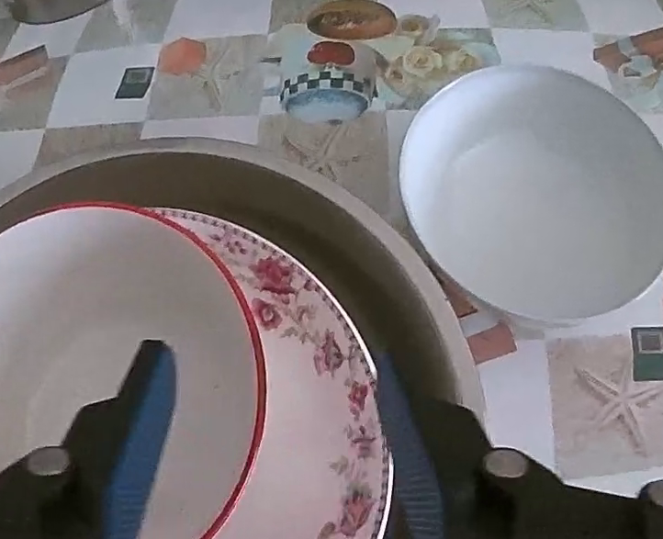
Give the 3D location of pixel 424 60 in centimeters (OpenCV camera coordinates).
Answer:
(5.4, -11.5, 29.7)

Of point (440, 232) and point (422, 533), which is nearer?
point (422, 533)

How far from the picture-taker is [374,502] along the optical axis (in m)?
0.157

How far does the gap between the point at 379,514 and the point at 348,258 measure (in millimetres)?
86

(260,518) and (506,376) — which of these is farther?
(506,376)

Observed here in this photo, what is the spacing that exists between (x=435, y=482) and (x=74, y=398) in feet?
0.549

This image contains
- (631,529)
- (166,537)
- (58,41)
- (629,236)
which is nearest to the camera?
(631,529)

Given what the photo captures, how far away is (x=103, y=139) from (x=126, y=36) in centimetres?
8.5

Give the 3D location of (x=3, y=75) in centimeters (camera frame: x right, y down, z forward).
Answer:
(-22.4, -13.0, 32.3)

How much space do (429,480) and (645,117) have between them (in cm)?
27.3

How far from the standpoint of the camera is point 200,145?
21.0 centimetres

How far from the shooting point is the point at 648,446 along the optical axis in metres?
0.207

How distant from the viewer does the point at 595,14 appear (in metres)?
0.307

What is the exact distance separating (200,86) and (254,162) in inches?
4.84

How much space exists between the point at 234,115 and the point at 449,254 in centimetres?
14.2

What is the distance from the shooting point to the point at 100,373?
20.4cm

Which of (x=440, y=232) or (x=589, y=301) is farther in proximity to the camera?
(x=440, y=232)

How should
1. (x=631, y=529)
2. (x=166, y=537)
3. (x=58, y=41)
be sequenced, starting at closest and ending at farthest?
(x=631, y=529)
(x=166, y=537)
(x=58, y=41)

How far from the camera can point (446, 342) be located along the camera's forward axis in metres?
0.172

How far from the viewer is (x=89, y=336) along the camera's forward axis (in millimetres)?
203

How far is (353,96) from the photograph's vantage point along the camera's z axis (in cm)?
29.0

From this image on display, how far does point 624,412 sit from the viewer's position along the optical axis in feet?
0.703

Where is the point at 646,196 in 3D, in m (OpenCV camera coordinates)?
(0.130, -0.026, 0.205)
